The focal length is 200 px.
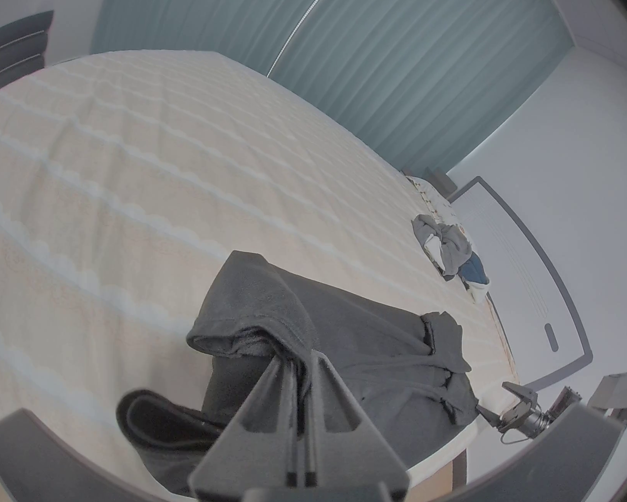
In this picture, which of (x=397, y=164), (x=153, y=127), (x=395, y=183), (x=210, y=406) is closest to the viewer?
(x=210, y=406)

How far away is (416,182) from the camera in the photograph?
133.6 cm

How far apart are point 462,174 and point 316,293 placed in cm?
195.8

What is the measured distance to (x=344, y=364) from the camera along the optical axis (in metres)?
0.181

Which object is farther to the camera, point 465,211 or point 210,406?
point 465,211

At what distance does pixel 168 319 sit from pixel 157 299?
18 mm

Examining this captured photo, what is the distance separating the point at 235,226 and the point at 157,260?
3.48 inches

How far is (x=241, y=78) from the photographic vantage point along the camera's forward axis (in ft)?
1.952

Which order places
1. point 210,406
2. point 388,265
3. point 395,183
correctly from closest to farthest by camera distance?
point 210,406, point 388,265, point 395,183

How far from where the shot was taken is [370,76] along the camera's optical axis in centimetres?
108.8

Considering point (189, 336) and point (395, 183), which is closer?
point (189, 336)

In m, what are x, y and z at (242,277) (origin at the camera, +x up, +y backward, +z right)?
(-0.018, -0.135, -0.050)

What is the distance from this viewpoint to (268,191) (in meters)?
0.273

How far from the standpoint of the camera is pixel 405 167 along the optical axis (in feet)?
5.451

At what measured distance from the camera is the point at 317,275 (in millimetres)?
240

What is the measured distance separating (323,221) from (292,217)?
61mm

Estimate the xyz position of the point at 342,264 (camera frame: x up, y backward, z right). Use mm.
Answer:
(-19, -282, 42)

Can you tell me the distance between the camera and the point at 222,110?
334 millimetres

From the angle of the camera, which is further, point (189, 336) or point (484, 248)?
point (484, 248)

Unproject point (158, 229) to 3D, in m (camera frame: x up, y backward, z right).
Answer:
(0.019, -0.147, -0.137)

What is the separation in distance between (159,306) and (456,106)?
78.98 inches

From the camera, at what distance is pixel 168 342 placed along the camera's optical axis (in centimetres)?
11.0

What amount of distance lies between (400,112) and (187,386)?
1796 millimetres
